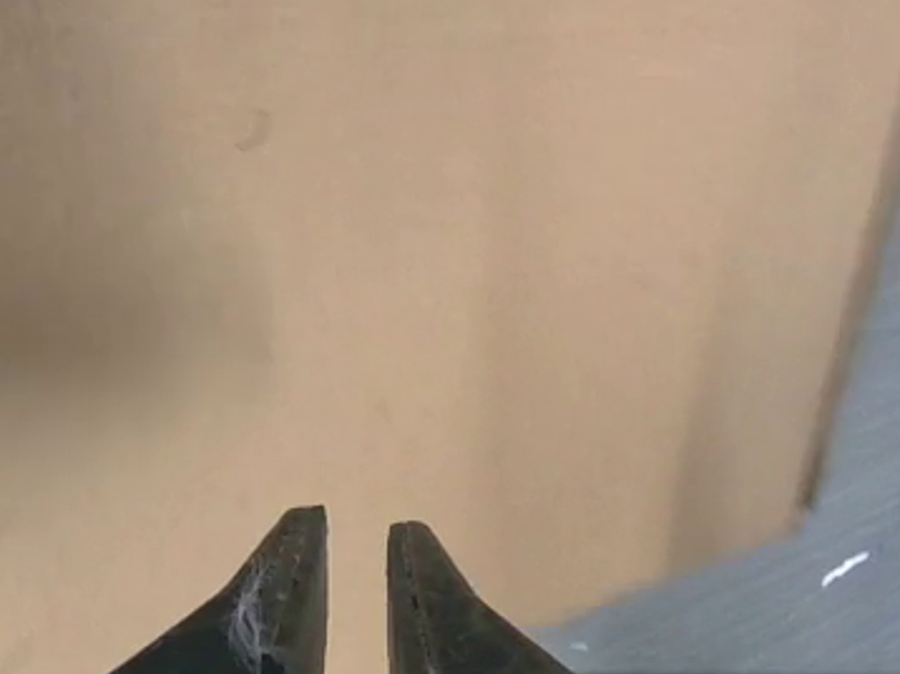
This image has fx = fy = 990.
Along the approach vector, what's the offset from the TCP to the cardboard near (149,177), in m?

0.075 m

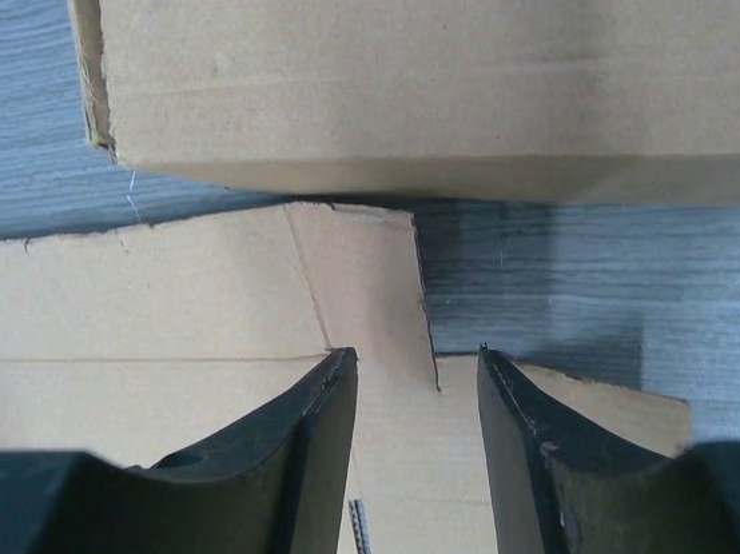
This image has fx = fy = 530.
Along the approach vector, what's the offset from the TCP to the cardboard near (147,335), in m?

0.048 m

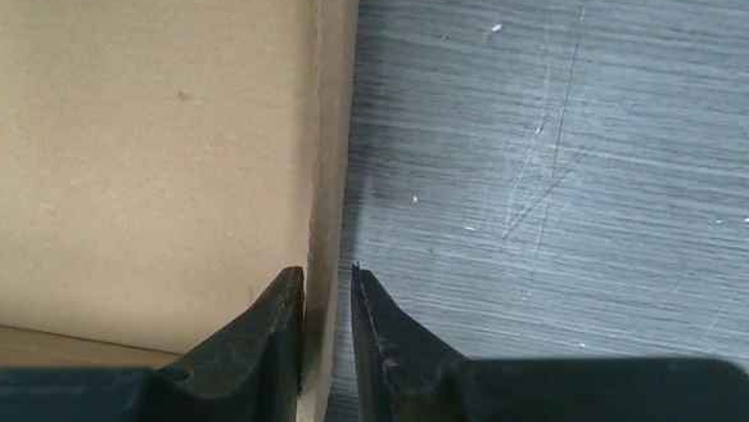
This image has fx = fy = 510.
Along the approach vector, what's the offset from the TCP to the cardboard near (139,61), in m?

0.058 m

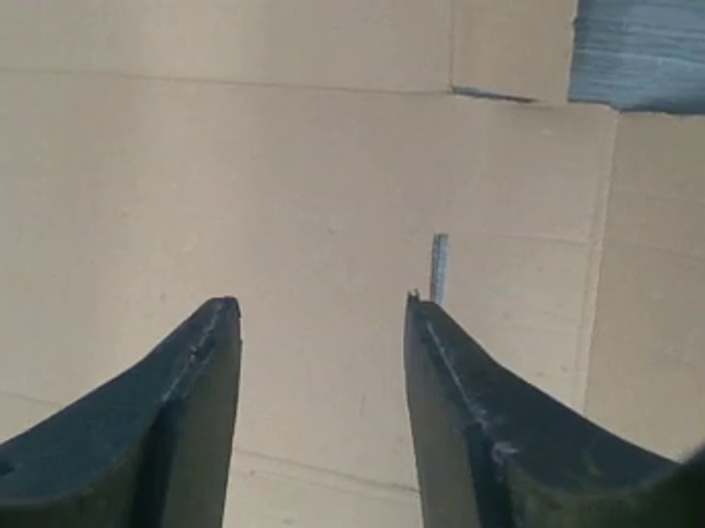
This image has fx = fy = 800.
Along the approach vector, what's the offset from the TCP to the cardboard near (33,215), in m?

0.193 m

